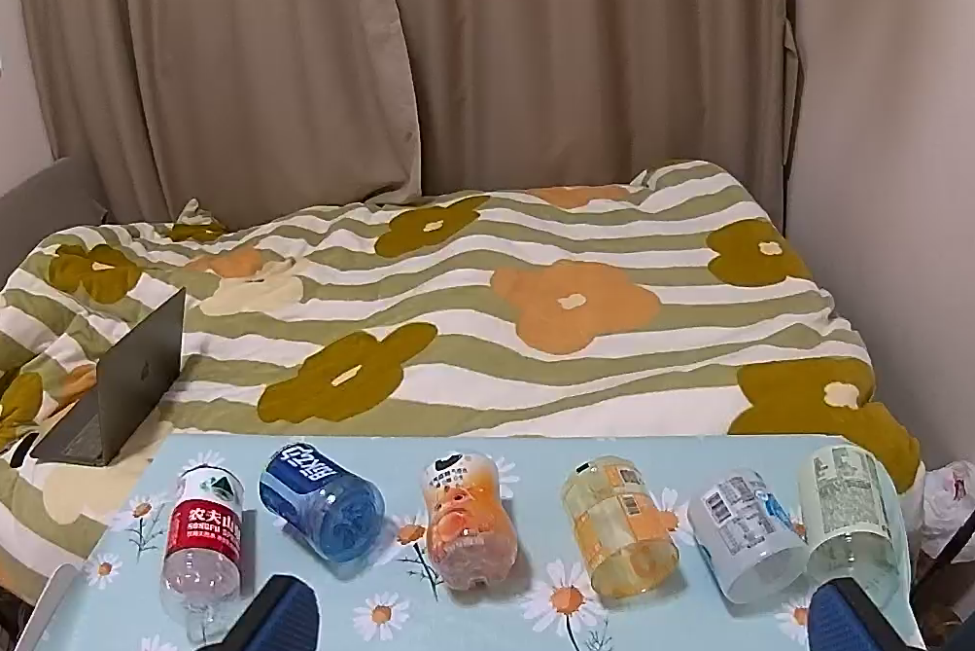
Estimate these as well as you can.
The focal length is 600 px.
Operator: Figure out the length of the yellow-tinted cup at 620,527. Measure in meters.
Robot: 0.094 meters
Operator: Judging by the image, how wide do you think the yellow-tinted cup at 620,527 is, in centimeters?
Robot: 5.6 centimeters
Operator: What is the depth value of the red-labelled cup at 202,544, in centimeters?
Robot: 36.9 centimeters
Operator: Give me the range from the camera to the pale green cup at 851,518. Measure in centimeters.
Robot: 35.3 centimeters
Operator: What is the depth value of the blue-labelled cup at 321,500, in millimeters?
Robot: 394 millimeters
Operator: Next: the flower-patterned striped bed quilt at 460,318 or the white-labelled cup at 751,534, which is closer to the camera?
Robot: the white-labelled cup
